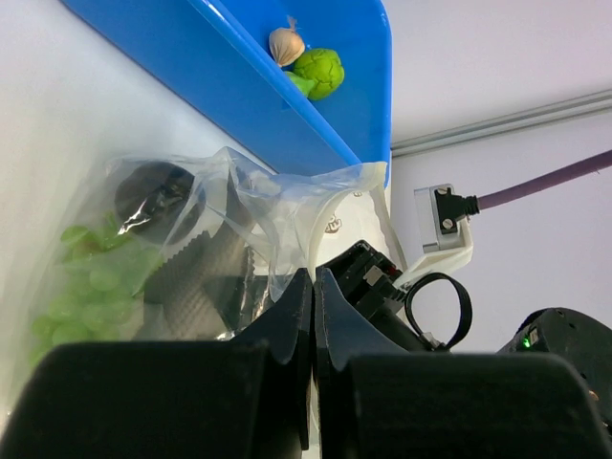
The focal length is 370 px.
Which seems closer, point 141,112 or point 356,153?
point 141,112

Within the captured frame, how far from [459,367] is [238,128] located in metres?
0.391

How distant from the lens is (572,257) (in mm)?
650

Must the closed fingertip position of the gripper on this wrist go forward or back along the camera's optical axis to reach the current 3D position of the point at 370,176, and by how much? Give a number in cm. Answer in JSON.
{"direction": "forward", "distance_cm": 5.7}

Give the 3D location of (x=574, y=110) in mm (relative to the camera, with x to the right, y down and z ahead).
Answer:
(515, -234, 722)

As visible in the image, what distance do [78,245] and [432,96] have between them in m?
0.691

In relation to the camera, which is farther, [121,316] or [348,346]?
[121,316]

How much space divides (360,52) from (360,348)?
60.3cm

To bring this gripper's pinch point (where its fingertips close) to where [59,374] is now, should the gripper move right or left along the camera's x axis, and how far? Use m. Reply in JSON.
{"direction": "left", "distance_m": 0.023}

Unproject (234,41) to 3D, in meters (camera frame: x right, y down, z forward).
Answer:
(-0.054, -0.133, 0.261)

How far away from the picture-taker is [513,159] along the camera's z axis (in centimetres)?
76.8

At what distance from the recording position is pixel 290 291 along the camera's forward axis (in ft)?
0.380

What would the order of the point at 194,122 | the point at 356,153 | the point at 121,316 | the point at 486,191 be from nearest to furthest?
the point at 121,316 → the point at 194,122 → the point at 356,153 → the point at 486,191

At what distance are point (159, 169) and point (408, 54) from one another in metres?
0.519

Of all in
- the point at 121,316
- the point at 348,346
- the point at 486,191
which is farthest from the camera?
the point at 486,191

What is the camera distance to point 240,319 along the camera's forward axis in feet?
0.792

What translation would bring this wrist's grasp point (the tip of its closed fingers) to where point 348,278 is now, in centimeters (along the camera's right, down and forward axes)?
(2.0, 0.8, 5.7)

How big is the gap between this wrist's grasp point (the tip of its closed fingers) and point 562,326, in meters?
0.103

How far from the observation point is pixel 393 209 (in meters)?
0.877

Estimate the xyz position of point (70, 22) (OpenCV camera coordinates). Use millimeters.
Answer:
(-186, -161, 286)

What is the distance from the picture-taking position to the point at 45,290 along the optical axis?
0.814 ft

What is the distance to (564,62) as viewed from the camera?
0.640 meters

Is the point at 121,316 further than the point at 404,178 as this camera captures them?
No

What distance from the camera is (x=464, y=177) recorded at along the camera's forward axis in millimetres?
813

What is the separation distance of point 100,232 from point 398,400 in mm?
297

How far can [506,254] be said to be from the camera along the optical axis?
2.325ft

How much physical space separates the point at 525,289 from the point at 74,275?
694 millimetres
